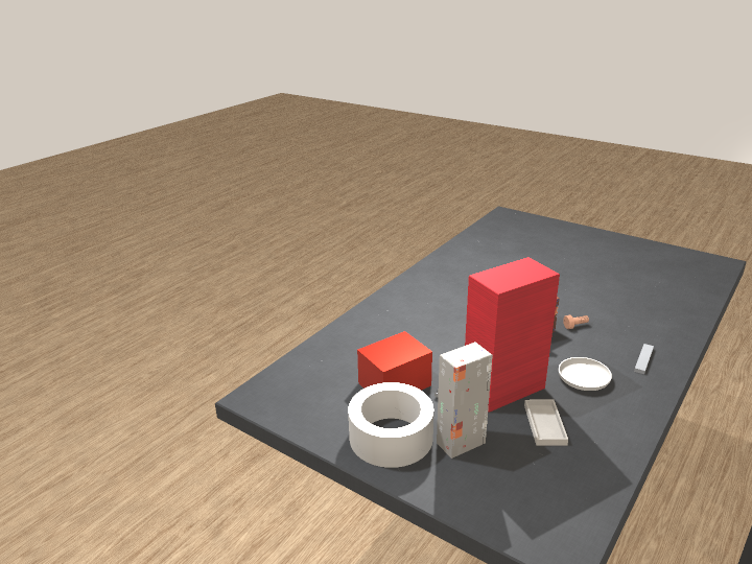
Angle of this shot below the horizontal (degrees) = 28
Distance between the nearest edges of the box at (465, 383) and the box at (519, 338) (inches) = 2
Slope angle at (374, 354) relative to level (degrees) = 1
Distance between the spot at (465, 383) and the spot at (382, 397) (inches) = 6
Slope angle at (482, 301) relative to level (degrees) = 90
